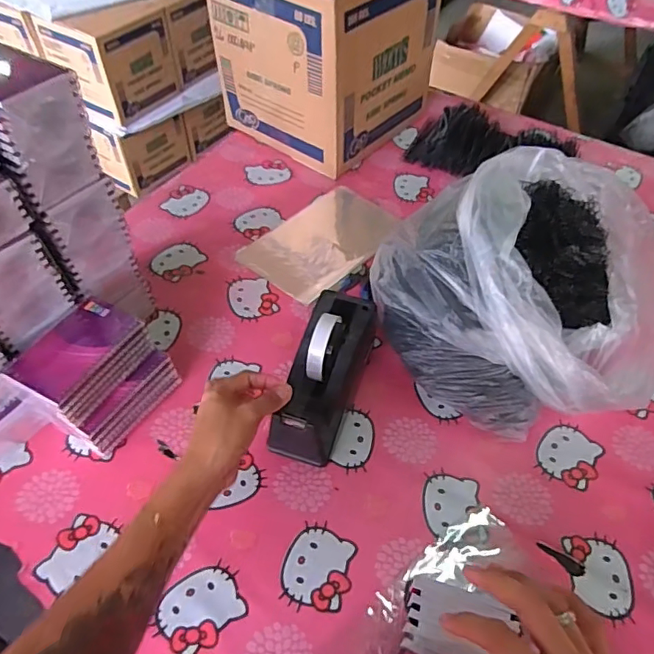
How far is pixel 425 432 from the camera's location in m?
0.668

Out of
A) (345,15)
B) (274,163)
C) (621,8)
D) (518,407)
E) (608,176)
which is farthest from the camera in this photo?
(621,8)

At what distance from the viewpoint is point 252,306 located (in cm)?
80.7

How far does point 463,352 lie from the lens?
0.639 metres

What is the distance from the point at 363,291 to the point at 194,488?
0.445 meters

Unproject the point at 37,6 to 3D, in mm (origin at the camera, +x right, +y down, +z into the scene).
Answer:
(-1020, -1130, 2000)

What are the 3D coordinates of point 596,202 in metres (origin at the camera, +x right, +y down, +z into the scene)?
(0.357, -0.163, 0.685)

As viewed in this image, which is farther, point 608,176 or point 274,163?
point 274,163

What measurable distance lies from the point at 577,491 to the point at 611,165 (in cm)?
73.5

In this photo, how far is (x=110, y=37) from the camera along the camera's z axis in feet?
6.286

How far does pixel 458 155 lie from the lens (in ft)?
3.254

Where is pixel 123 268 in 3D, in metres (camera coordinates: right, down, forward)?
(-0.267, -0.076, 0.719)

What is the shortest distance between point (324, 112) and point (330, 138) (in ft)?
0.151

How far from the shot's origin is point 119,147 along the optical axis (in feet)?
7.171

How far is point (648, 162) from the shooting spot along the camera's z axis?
1068mm

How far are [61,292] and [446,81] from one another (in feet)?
6.939

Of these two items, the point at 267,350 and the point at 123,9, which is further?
the point at 123,9

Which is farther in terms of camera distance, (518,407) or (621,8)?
(621,8)

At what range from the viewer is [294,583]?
0.553m

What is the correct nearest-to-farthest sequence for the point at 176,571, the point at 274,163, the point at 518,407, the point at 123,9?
the point at 176,571
the point at 518,407
the point at 274,163
the point at 123,9

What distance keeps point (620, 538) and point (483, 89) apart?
6.655 feet

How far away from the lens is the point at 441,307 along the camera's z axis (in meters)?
0.625

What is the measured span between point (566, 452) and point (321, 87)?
686mm
